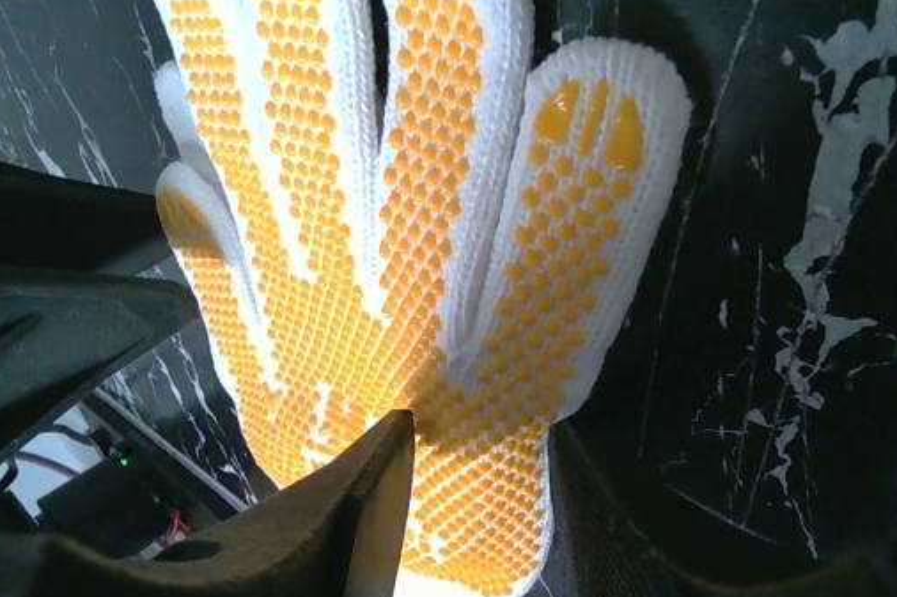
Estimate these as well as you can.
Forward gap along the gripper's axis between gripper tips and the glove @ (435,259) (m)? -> 0.013 metres
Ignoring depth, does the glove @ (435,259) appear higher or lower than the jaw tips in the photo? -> higher
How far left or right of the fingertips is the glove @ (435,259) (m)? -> left by 0.008 metres
